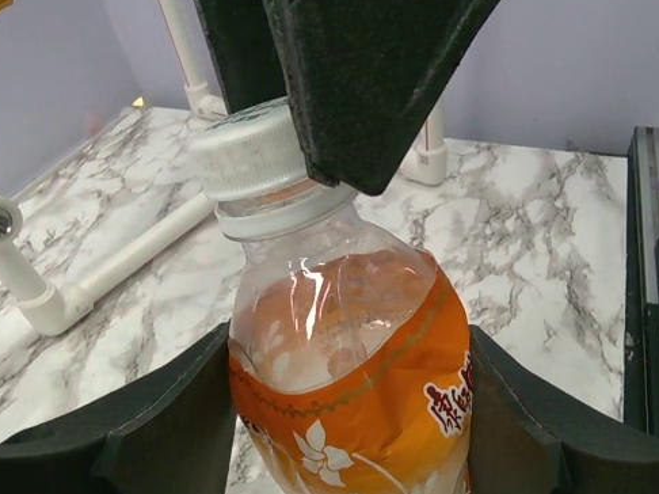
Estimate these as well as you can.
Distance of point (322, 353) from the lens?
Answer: 10.7cm
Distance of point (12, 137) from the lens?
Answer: 71.5cm
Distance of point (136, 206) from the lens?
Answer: 65.9cm
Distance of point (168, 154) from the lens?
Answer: 74.6cm
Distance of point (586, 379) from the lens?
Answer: 40.0cm
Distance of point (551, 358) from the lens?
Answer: 41.9cm
